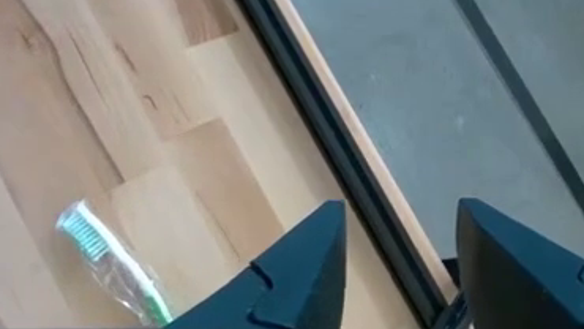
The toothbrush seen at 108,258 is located 255 mm from the end effector's fingertips.
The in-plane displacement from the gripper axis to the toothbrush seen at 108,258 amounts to 161 mm to the left and 116 mm down.
